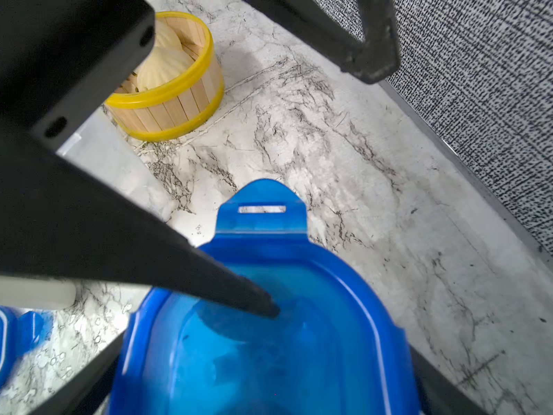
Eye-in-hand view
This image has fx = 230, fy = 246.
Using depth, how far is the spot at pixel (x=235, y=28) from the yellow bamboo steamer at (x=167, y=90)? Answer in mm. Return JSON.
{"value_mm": 223}
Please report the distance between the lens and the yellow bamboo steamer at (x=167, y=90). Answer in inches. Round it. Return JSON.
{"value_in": 9}
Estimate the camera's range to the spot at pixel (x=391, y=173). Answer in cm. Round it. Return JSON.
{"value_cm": 25}
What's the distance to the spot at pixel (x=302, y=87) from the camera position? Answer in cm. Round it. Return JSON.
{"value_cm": 31}
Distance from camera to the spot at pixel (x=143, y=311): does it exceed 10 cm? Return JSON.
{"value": false}
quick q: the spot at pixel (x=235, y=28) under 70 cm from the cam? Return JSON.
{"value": true}
